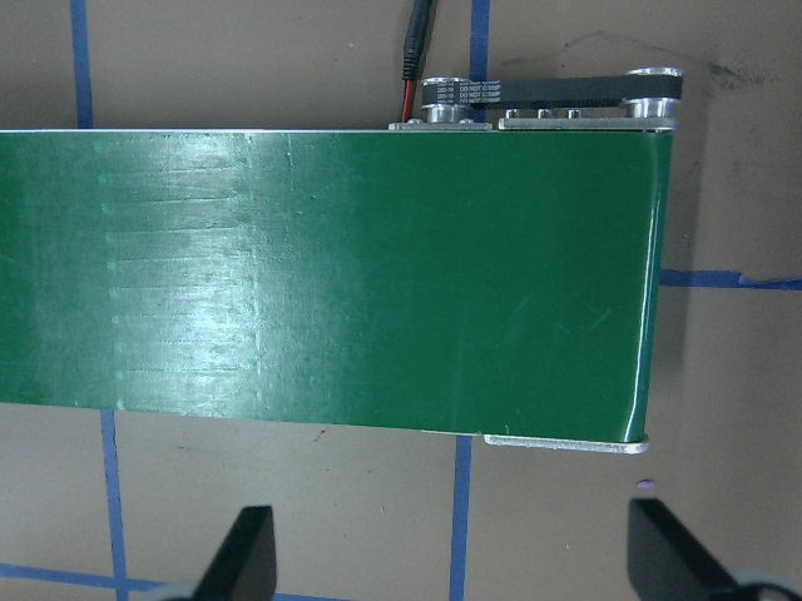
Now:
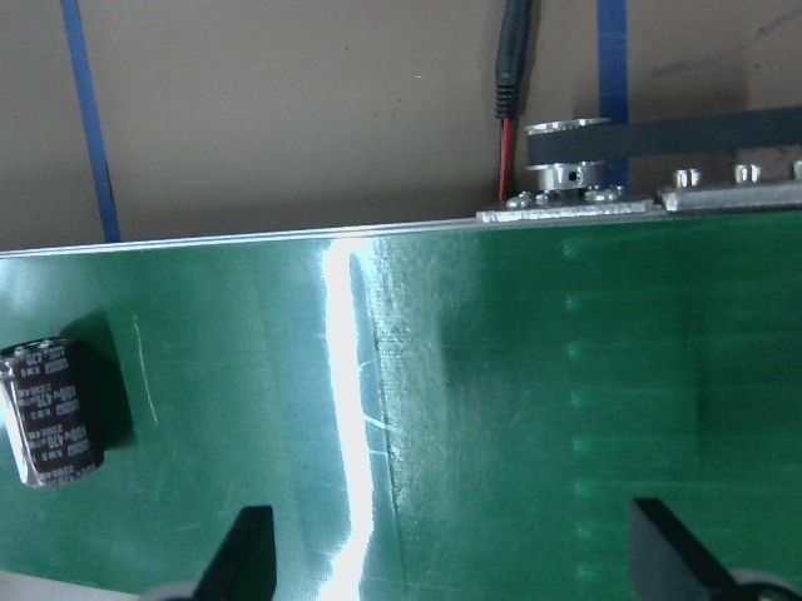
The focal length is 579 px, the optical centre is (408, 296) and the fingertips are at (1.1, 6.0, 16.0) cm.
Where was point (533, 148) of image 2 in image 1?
[425, 95]
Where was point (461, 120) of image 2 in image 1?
[378, 78]
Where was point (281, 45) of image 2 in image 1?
[249, 10]
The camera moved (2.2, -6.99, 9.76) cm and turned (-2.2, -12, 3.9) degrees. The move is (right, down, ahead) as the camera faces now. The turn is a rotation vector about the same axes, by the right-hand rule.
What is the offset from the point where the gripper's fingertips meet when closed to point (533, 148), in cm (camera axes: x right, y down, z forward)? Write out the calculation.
Same point in image 1: (425, 95)
Lens distortion: small
With the camera's turn undone = (425, 95) rotated by (2.2, 12, -3.9) degrees = (535, 59)
Disparity in y = 59 - 148 = -89 px
Pixels from centre = 59 - 296 = -237 px
Depth = (focal length * move down - pixels from centre * move ahead) / disparity = (579 * (-6.99) - (-237) * 9.76) / (-89) = (-4047.21 - (-2313.12)) / (-89) = -1734.09 / (-89) = 19.5 cm
Right of the camera = (x - centre x) * depth / focal length = (533 - 408) * 19.5 / 579 = 4.2 cm
Down from the camera = (y - centre y) * depth / focal length = (148 - 296) * 19.5 / 579 = -5.0 cm
From the fingertips = (right, down, depth) - fingertips = (4.2, -5.0, 19.5) - (1.1, 6.0, 16.0) = (3.1, -11.0, 3.5) cm
Between the fingers? no
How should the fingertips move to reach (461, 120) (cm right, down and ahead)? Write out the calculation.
Same point in image 1: (378, 78)
Lens distortion: small
With the camera's turn undone = (378, 78) rotated by (2.2, 12, -3.9) degrees = (484, 49)
Disparity in y = 49 - 120 = -71 px
Pixels from centre = 49 - 296 = -247 px
Depth = (focal length * move down - pixels from centre * move ahead) / disparity = (579 * (-6.99) - (-247) * 9.76) / (-71) = (-4047.21 - (-2410.72)) / (-71) = -1636.49 / (-71) = 23.0 cm
Right of the camera = (x - centre x) * depth / focal length = (461 - 408) * 23.0 / 579 = 2.1 cm
Down from the camera = (y - centre y) * depth / focal length = (120 - 296) * 23.0 / 579 = -7.0 cm
From the fingertips = (right, down, depth) - fingertips = (2.1, -7.0, 23.0) - (1.1, 6.0, 16.0) = (1.0, -13.0, 7.0) cm
Between the fingers? no
